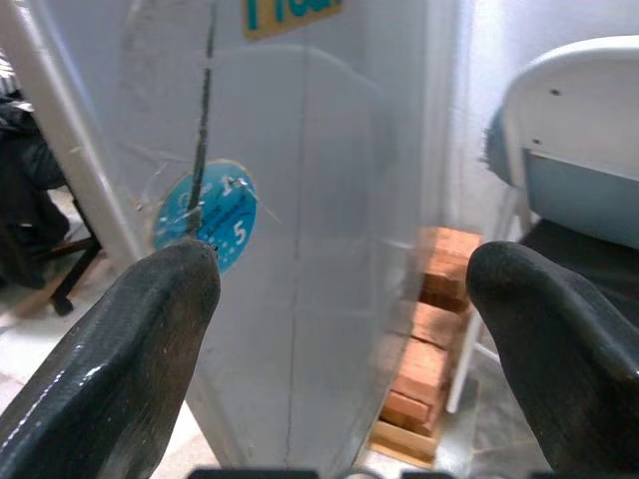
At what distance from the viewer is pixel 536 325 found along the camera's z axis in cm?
7.5

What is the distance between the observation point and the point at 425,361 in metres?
0.760

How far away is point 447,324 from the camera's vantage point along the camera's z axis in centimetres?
82.2

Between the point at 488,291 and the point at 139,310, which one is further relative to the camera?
the point at 488,291

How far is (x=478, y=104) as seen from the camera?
0.884 m

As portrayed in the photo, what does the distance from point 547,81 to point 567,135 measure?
0.079 m

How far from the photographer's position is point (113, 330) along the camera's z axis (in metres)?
0.061

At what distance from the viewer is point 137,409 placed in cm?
6.3

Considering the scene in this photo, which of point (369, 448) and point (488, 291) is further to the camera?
point (369, 448)

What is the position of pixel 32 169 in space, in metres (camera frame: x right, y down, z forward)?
(-0.680, -0.164, 0.954)

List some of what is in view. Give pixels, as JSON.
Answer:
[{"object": "blue round sticker", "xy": [212, 214]}]

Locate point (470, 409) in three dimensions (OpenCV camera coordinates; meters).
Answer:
(0.312, 0.359, 0.855)

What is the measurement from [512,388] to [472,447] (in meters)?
0.846

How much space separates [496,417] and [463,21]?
0.809 metres

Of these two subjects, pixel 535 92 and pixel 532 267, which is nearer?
pixel 532 267

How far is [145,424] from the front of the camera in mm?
66

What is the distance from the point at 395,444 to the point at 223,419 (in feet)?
2.146

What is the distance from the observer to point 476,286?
9.7cm
